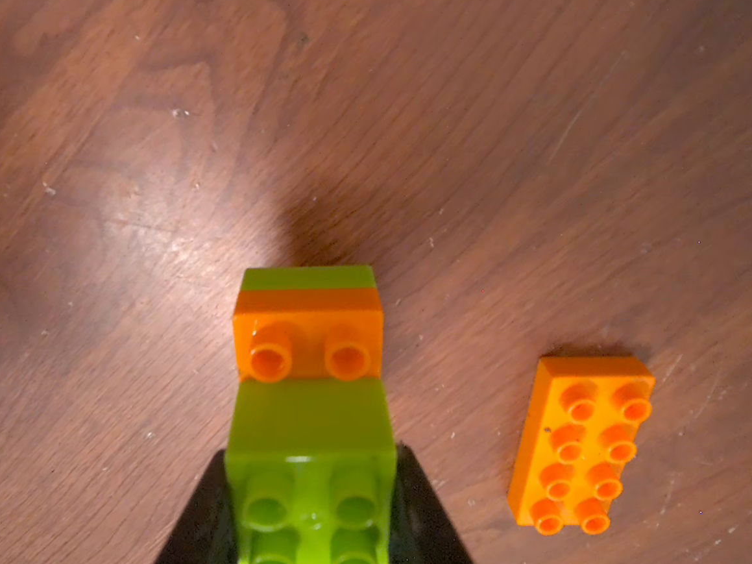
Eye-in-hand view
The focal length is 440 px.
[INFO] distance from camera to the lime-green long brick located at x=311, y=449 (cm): 8
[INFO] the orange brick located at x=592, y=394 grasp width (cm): 3
